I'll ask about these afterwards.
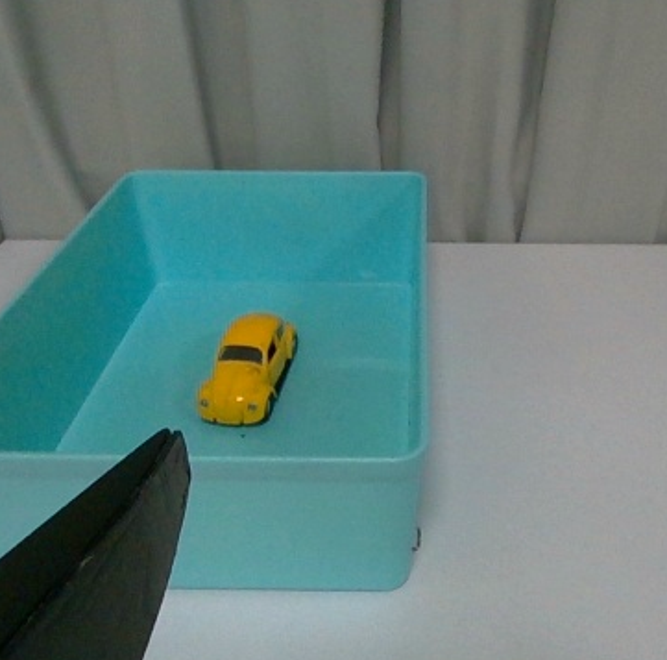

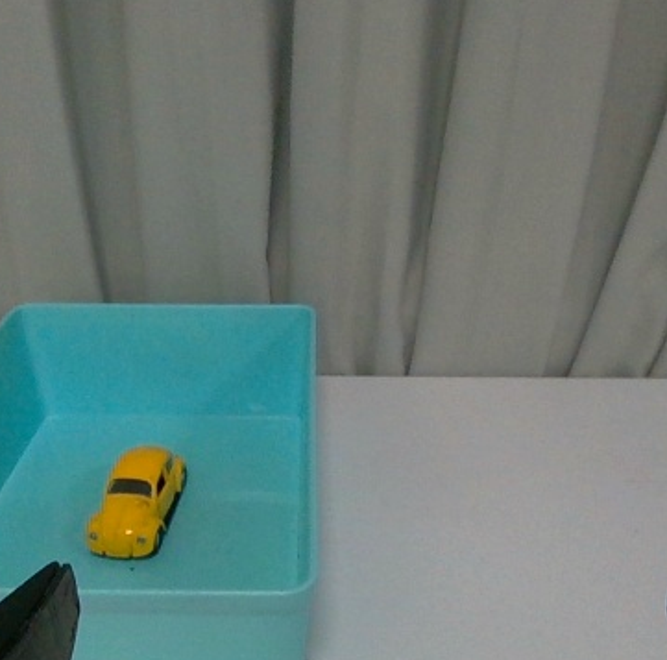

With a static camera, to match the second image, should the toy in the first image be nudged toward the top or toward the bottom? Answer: toward the bottom
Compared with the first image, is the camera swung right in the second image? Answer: yes
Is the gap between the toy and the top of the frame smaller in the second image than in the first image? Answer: no
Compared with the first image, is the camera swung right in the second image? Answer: yes
